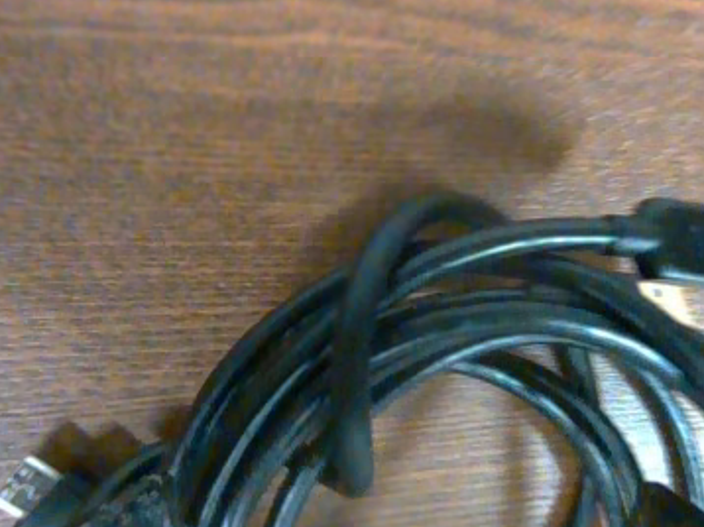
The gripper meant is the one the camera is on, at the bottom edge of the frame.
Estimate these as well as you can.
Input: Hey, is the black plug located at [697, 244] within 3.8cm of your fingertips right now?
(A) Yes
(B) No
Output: B
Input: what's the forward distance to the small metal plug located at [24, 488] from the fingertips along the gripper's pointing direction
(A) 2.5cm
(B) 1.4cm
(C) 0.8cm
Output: A
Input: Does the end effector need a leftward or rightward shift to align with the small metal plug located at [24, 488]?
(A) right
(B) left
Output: B
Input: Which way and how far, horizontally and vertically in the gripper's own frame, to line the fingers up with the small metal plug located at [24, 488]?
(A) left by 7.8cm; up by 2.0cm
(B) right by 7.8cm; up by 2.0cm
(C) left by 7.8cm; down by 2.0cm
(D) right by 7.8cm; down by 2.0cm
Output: C
